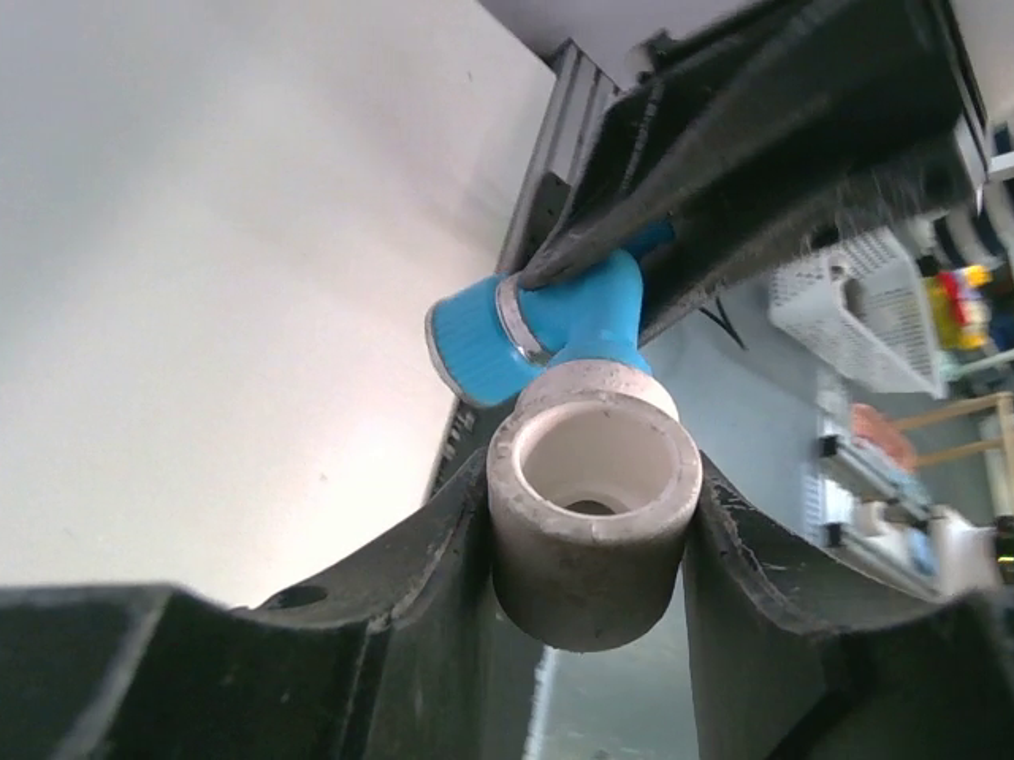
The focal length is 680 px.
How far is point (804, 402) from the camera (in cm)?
89.8
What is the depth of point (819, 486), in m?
0.857
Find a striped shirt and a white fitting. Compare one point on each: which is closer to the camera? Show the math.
Striped shirt: pixel (968, 236), depth ≈ 151.6 cm
White fitting: pixel (594, 471), depth ≈ 13.0 cm
Comparison: 13.0 < 151.6
Answer: white fitting
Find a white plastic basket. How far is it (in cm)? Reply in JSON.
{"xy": [880, 344], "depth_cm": 89.3}
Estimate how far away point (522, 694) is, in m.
0.472
